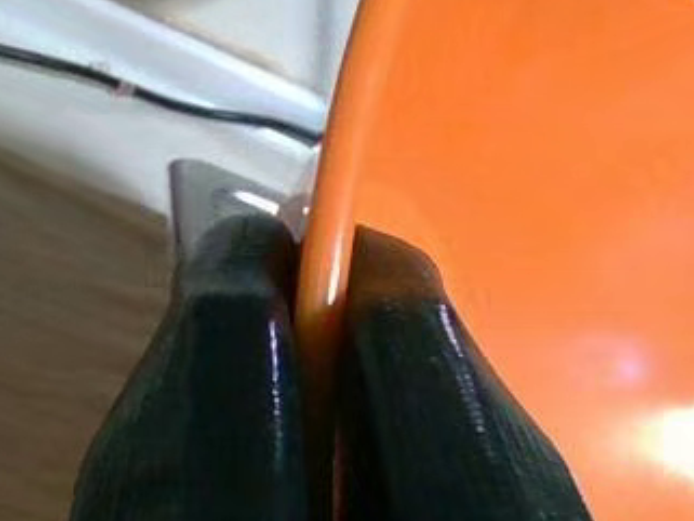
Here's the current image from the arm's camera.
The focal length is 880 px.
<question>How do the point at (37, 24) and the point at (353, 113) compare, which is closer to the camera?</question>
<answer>The closer one is the point at (353, 113).</answer>
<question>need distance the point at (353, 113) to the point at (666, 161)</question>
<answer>Looks like 153 millimeters.</answer>
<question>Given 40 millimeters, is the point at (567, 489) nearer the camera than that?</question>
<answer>no</answer>
